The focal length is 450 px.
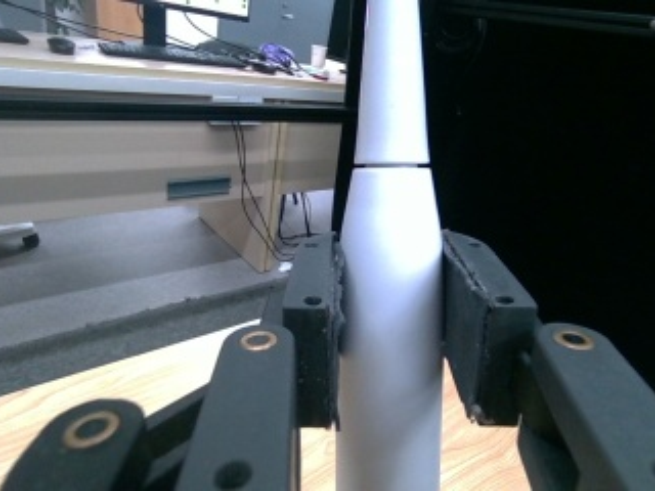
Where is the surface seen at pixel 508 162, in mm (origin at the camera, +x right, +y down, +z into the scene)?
(427, -195, 1031)

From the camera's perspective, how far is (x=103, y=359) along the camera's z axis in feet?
4.076

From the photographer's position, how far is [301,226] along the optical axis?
203.9 cm

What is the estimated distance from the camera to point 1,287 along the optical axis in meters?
1.450

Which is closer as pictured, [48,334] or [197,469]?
[197,469]

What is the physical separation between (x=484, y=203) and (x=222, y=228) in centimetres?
117.8

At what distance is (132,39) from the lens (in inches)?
62.68

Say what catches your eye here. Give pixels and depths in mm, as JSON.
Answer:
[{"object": "toothbrush", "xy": [389, 297], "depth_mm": 92}]

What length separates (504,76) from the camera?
1.022 m

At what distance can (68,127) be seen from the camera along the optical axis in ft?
3.803

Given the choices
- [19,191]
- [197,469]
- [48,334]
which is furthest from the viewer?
[48,334]

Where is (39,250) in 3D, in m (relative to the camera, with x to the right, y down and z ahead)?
(-1.061, 0.019, 1.667)

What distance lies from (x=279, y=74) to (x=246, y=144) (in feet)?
0.869

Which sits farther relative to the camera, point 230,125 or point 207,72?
point 230,125

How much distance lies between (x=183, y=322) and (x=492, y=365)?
4.760 feet

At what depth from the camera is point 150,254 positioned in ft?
5.752

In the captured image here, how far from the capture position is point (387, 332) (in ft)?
0.301
